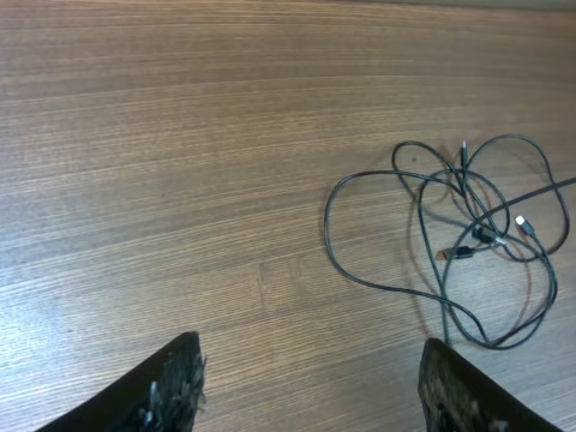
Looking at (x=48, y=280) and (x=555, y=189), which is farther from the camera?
(x=555, y=189)

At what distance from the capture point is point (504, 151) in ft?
1.48

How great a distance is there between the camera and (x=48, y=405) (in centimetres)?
30.3

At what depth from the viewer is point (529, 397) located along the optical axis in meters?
0.39

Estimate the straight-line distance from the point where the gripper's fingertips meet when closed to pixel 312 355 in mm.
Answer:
273

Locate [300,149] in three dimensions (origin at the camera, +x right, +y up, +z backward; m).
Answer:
(0.013, 0.067, -0.393)

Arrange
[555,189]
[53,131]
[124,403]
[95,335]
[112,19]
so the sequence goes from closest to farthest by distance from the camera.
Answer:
1. [124,403]
2. [95,335]
3. [53,131]
4. [112,19]
5. [555,189]

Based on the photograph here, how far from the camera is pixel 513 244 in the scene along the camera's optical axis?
425mm

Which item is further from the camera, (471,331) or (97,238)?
(471,331)

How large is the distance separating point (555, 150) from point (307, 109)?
328 mm

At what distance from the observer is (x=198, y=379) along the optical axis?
0.10 m

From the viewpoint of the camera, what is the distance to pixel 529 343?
1.319 feet

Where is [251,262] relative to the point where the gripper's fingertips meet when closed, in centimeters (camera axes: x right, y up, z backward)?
(-3.9, -0.8, -26.3)

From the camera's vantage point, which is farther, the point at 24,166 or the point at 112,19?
the point at 112,19

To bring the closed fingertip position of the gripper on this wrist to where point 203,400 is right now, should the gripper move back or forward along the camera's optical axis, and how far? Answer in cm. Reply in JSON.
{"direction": "forward", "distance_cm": 23.0}

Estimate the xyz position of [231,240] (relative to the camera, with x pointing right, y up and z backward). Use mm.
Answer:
(-51, -22, -359)

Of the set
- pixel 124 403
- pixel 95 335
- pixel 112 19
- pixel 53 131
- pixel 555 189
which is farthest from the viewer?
pixel 555 189

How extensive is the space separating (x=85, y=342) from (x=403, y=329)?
0.917ft

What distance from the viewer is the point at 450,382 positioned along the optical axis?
73 millimetres

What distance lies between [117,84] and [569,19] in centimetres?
61.1

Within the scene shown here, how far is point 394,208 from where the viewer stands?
0.40 metres

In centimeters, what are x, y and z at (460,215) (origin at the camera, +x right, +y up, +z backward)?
(19.1, 0.1, -41.8)

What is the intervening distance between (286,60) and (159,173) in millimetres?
178

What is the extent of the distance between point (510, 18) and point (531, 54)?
0.06m

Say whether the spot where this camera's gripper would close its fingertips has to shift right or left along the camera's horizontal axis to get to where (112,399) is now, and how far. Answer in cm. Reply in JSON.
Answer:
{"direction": "left", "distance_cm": 3.4}

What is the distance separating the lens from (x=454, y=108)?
0.45 m

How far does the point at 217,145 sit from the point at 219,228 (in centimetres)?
8.0
